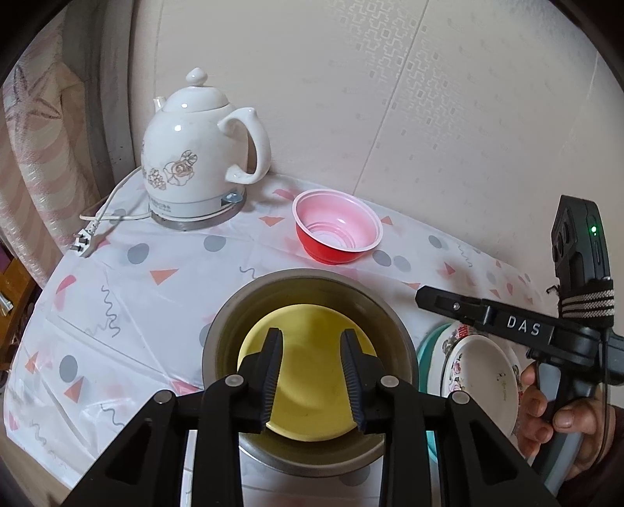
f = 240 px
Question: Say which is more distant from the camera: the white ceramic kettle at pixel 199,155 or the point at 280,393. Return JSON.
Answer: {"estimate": "white ceramic kettle at pixel 199,155"}

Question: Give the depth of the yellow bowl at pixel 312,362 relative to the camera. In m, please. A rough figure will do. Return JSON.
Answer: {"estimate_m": 0.20}

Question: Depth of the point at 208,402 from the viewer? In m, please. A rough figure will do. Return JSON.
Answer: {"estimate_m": 0.07}

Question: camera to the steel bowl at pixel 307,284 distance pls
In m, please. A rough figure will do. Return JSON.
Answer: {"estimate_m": 0.22}

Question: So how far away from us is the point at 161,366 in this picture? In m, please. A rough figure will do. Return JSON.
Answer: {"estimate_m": 0.18}

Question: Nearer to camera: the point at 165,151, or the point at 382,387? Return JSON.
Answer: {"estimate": "point at 382,387"}

